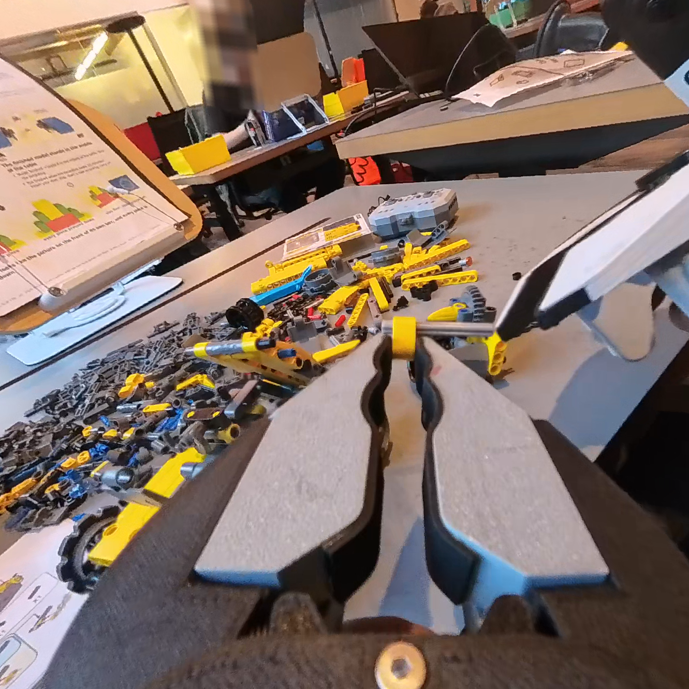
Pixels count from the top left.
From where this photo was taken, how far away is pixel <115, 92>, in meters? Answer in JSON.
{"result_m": 5.785}
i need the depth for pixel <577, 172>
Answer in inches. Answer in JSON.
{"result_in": 21.3}
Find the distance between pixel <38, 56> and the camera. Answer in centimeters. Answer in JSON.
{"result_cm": 576.0}
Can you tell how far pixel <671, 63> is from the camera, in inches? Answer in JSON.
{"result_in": 7.0}
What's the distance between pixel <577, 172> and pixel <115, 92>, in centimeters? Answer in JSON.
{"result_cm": 658.6}
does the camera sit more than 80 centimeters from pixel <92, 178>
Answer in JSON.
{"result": false}
